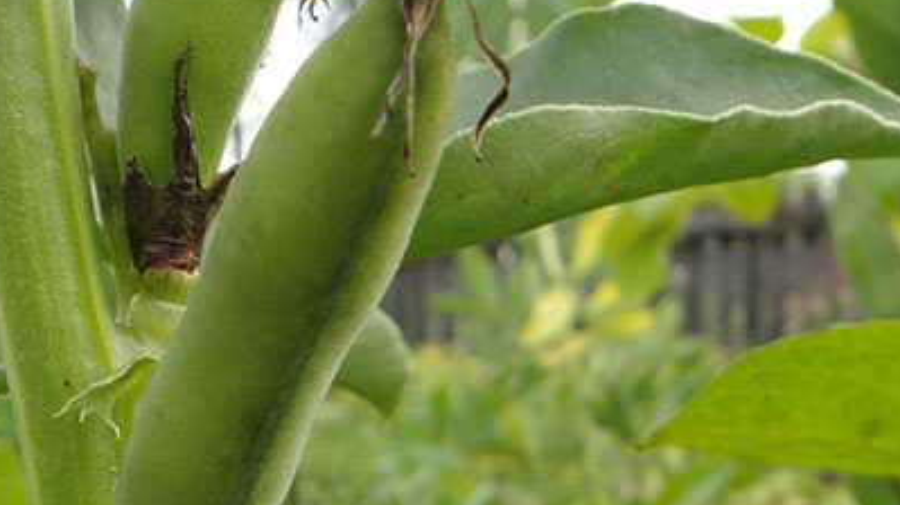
camera to the green leaf at (648, 122) distance pls
Answer in millimeters.
=> 178 mm
the depth at the thick green stem at (32, 213)? Answer in millimeters.
=> 180 mm
At what distance from the camera does the spot at (892, 355) appear? Answer in millimeters.
=> 186 mm
